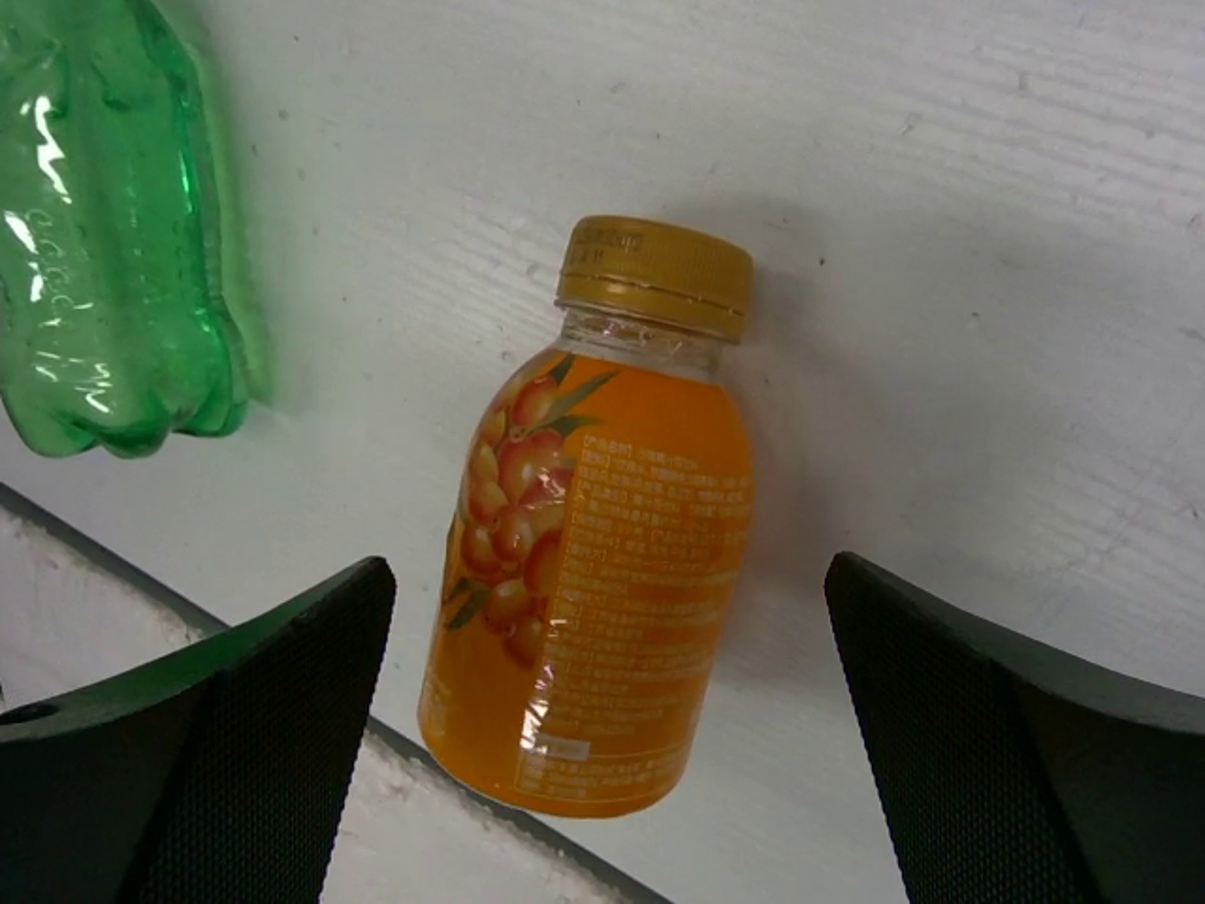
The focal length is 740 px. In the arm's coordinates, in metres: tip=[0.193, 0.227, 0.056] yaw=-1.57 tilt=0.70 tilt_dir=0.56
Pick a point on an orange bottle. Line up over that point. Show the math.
Orange bottle: pixel (599, 526)
Going straight down, the gripper lands at: (610, 552)
Offset right in the image ≈ 0.004 m
Offset up in the image ≈ 0.012 m
Image right, in the arm's axes = (cos(yaw), sin(yaw)) = (cos(-1.57), sin(-1.57)) = (0.001, -1.000)
Image up, in the arm's axes = (-sin(yaw), cos(yaw)) = (1.000, 0.001)
Move = offset right × image right + offset up × image up = 0.004 × (0.001, -1.000) + 0.012 × (1.000, 0.001) = (0.012, -0.004) m
Target = tip + move = (0.193, 0.227) + (0.012, -0.004) = (0.205, 0.223) m
Distance to move = √(0.012² + (-0.004)²) = 0.013 m
Lined up before the move (within 0.02 m)? 0.013 < 0.02, so yes
